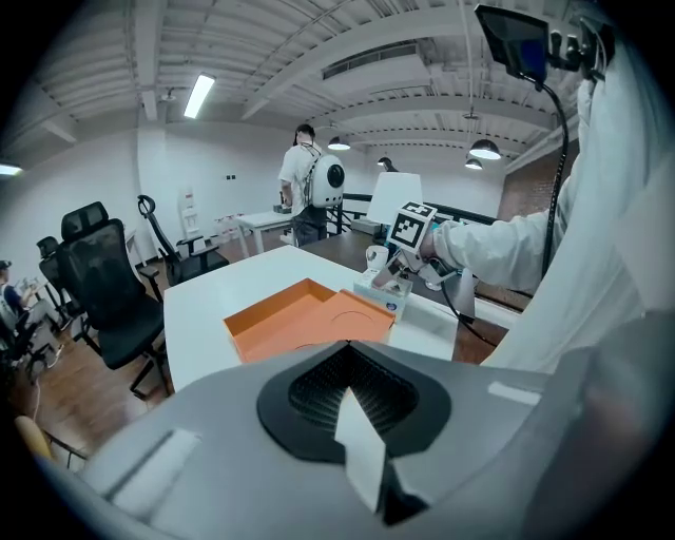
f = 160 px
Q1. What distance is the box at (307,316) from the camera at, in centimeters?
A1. 29.3cm.

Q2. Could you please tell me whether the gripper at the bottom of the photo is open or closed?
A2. It looks closed.

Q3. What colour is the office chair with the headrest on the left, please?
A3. Black.

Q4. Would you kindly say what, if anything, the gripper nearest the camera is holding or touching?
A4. It doesn't appear to be holding or touching any object.

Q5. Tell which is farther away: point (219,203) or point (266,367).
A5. Point (219,203).

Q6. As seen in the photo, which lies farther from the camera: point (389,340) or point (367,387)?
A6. Point (389,340).

